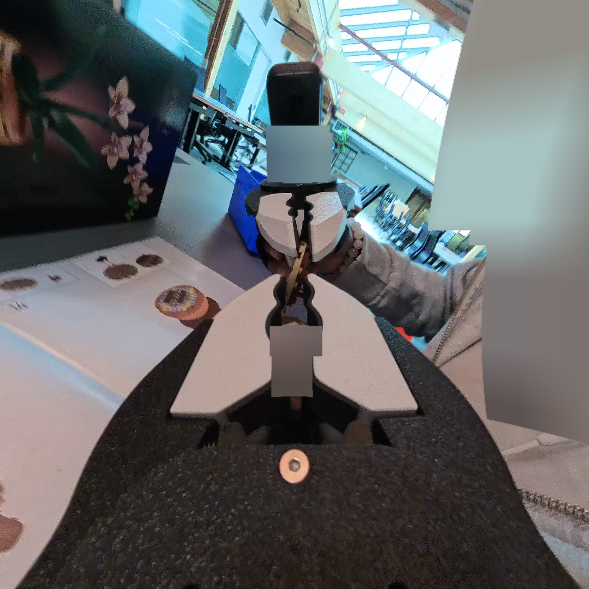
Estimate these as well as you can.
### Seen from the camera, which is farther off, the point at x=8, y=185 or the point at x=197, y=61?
The point at x=197, y=61.

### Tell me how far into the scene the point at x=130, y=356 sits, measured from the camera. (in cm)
About 18.8 cm.

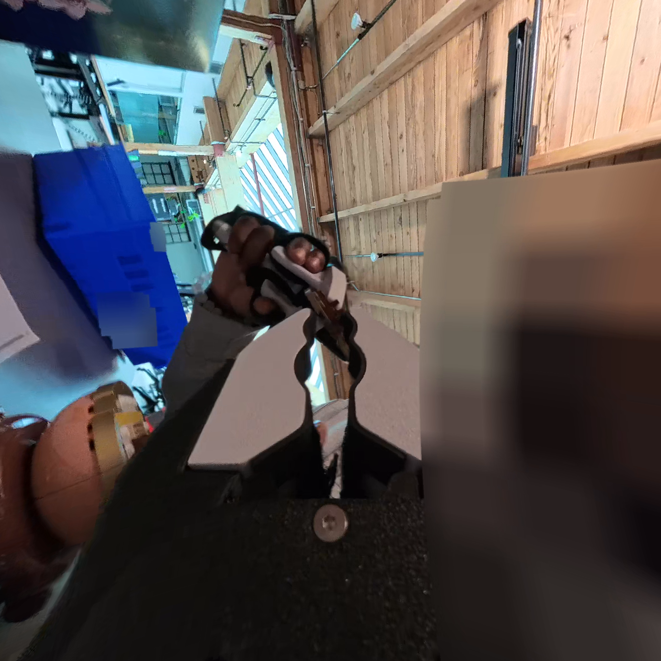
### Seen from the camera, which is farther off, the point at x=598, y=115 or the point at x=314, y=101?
The point at x=314, y=101.

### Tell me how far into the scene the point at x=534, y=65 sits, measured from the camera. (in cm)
About 168.2 cm.

